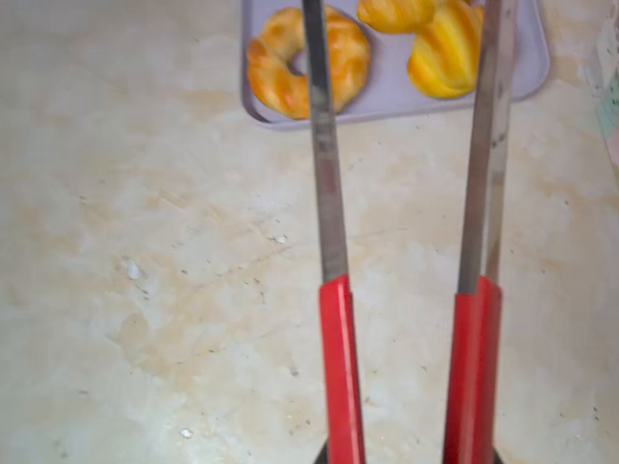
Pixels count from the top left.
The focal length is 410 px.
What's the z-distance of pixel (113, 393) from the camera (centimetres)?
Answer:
33.4 centimetres
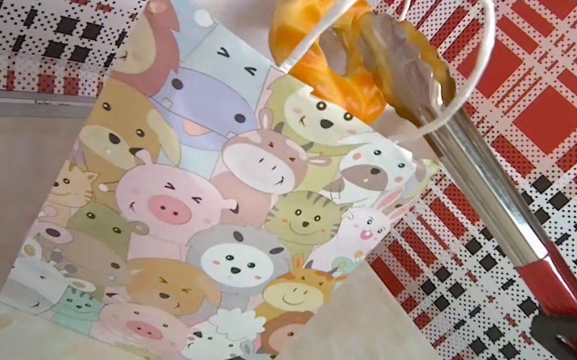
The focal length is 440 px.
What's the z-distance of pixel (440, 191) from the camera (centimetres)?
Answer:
70.6 centimetres
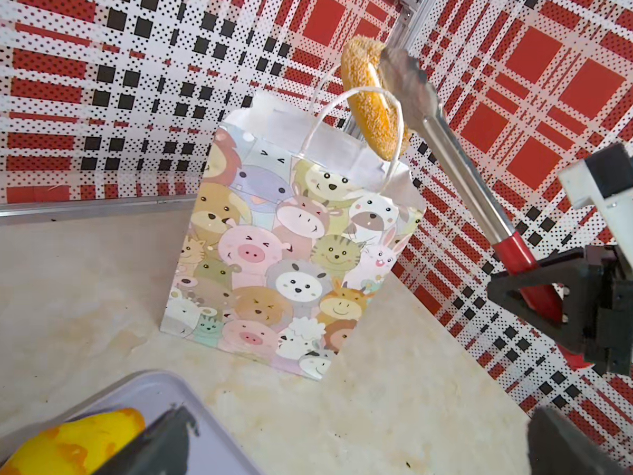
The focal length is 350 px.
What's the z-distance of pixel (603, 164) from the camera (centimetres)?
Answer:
23.1 centimetres
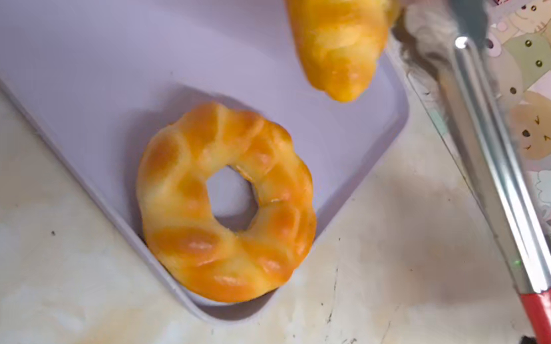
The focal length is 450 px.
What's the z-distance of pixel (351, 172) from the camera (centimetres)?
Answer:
34.3 centimetres
